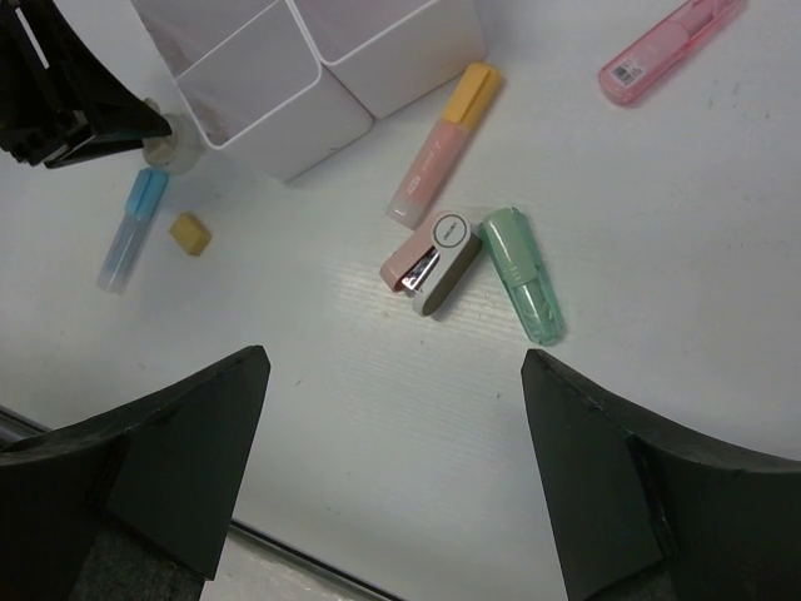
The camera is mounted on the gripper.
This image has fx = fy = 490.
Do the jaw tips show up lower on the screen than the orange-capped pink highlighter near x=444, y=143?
Yes

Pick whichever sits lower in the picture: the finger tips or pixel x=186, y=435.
Pixel x=186, y=435

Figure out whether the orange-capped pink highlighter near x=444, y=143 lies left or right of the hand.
Right

